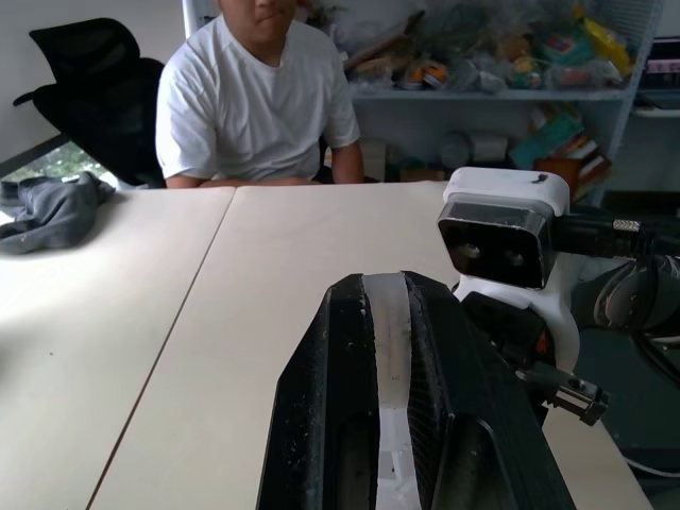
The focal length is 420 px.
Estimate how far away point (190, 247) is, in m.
0.569
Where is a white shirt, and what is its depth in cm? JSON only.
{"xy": [239, 117], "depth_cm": 95.1}
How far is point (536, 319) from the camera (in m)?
0.178
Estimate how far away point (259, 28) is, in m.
0.862
